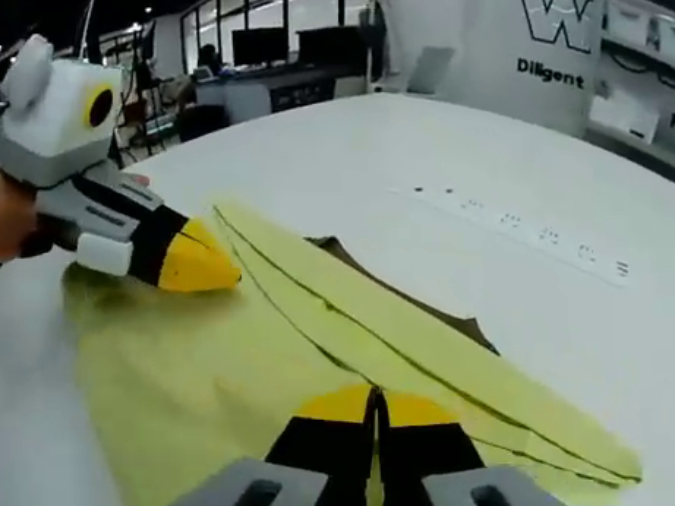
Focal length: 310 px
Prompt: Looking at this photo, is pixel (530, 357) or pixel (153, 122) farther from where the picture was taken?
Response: pixel (153, 122)

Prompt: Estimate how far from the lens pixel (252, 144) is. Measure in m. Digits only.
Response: 0.479

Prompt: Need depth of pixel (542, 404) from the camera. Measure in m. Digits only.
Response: 0.109

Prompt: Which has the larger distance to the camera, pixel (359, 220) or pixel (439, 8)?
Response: pixel (439, 8)

